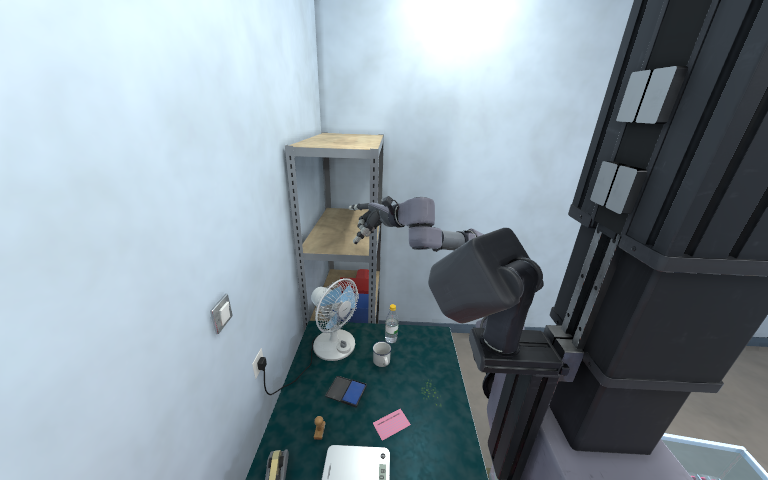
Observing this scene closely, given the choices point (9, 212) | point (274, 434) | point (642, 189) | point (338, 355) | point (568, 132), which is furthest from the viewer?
point (568, 132)

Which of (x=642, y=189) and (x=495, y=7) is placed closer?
(x=642, y=189)

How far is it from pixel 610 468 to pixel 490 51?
6.802 ft

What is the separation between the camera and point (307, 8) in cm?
161.7

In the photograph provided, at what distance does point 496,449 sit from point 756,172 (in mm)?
496

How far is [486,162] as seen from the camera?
6.848ft

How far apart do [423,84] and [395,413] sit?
1.852 meters

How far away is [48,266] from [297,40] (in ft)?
4.827

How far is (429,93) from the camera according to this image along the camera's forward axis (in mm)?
1920

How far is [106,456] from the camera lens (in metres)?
0.535

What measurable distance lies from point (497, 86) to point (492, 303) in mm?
1977

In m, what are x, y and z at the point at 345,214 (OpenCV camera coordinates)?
(-0.274, -0.181, 2.100)

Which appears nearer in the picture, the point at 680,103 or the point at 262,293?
the point at 680,103

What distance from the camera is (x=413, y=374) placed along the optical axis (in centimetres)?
136.2

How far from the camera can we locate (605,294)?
338 mm

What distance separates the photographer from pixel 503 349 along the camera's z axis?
37.4 cm

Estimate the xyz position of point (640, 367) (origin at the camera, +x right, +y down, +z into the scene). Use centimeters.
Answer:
(28.0, 13.9, 32.3)

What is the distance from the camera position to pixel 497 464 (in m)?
0.478

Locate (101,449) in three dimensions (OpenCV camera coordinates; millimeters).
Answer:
(-502, 373, 525)

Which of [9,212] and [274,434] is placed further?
[274,434]

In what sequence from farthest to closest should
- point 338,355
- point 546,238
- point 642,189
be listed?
point 546,238, point 338,355, point 642,189

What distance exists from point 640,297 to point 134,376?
83.6 cm

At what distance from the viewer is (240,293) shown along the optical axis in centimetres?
100.2
